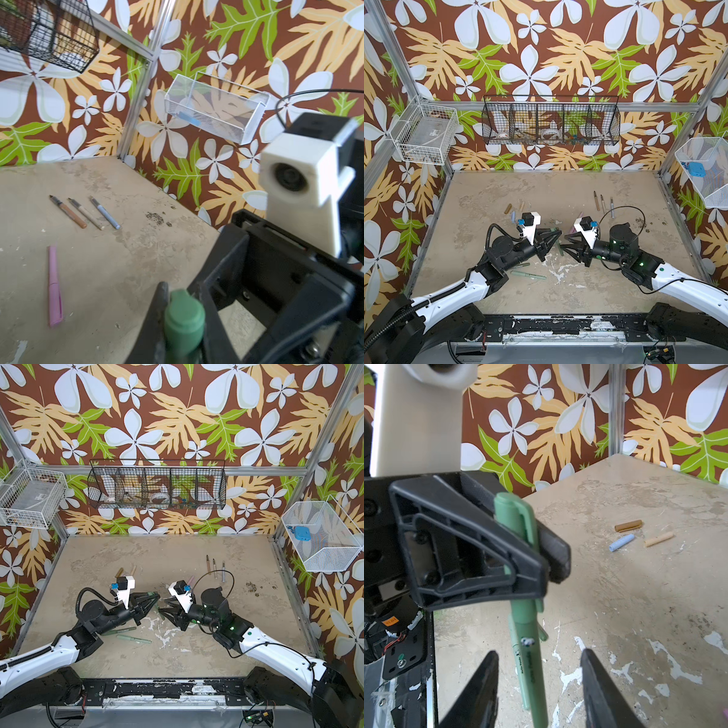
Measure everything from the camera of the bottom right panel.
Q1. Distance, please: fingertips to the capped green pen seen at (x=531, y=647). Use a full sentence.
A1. The capped green pen seen at (x=531, y=647) sits 10 millimeters from the gripper's fingertips.

